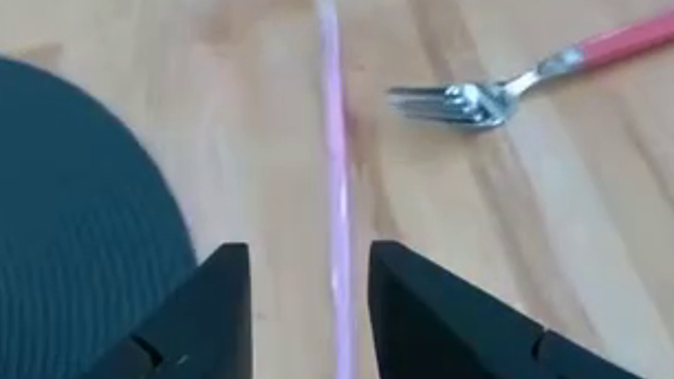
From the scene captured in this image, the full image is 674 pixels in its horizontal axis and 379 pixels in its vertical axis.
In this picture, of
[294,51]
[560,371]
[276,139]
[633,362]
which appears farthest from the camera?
[294,51]

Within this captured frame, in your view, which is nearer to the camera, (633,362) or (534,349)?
(534,349)

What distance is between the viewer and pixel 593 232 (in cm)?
30.4

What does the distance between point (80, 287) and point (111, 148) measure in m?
0.072

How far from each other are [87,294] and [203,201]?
2.53 inches

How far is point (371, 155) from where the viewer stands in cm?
32.7

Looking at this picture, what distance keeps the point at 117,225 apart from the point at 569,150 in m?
0.200

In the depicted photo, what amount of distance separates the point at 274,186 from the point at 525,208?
0.348 feet

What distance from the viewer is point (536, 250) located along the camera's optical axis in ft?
0.984

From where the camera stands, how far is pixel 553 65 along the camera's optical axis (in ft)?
1.138

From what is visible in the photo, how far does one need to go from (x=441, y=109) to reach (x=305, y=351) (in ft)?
0.426

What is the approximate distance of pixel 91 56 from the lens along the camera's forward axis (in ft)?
1.204

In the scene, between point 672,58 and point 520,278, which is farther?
point 672,58

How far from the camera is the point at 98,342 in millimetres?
275

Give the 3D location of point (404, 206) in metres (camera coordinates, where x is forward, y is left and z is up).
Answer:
(0.313, -0.027, -0.007)

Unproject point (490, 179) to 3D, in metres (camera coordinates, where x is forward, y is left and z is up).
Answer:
(0.319, -0.064, 0.005)

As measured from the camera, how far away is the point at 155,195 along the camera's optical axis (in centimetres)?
31.4

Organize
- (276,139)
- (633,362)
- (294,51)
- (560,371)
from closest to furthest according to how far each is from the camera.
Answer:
1. (560,371)
2. (633,362)
3. (276,139)
4. (294,51)

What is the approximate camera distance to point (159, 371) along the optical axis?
6.6cm

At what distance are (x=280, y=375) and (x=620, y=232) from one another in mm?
147

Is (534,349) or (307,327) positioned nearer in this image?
(534,349)

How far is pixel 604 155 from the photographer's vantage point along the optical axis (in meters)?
0.325

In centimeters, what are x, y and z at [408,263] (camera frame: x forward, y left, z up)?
(9.9, -0.9, -1.0)
